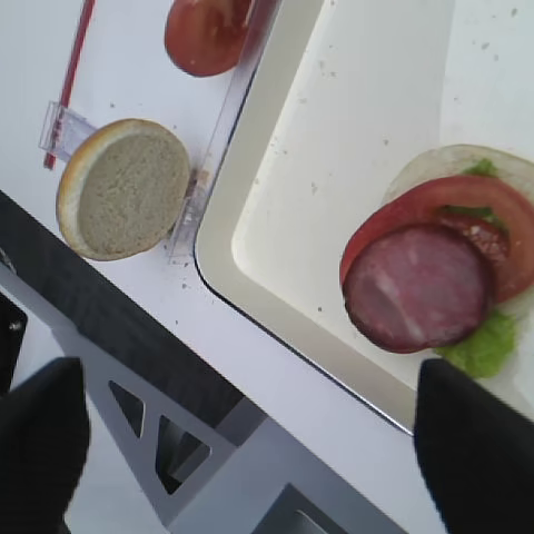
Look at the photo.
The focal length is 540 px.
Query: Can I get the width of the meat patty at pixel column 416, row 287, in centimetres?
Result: Looks like 6.1 cm.
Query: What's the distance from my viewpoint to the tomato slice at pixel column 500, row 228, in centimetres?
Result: I'd say 22.3 cm.
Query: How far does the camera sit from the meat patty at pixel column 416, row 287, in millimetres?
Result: It's about 226 mm away.
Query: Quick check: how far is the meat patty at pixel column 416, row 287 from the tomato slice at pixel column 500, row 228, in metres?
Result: Straight line: 0.041 m.
